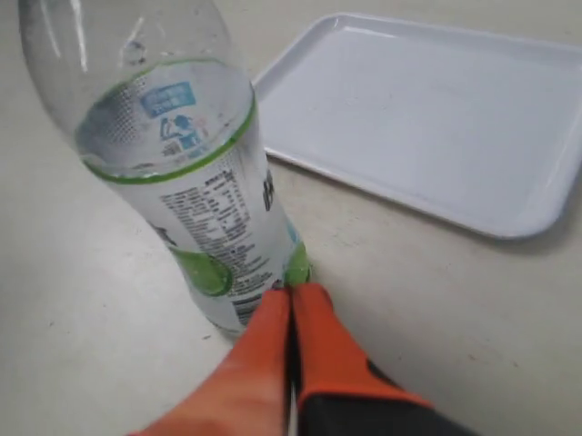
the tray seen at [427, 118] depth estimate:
32.9 centimetres
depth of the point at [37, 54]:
13.0 centimetres
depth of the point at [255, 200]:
18.2 centimetres
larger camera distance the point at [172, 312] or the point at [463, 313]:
the point at [172, 312]
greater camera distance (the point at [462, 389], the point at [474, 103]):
the point at [474, 103]
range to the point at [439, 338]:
23.0 centimetres
